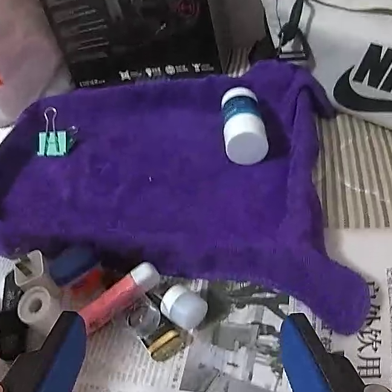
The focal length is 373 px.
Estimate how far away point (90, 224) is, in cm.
31.3
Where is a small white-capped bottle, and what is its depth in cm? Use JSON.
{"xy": [183, 305], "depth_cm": 22.4}
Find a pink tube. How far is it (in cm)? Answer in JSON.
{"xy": [115, 296], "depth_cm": 23.6}
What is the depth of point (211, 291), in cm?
24.9
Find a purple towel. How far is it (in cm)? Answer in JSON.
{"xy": [152, 187], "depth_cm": 32.3}
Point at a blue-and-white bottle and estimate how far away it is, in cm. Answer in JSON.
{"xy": [243, 127], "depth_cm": 29.4}
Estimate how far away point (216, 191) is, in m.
0.302
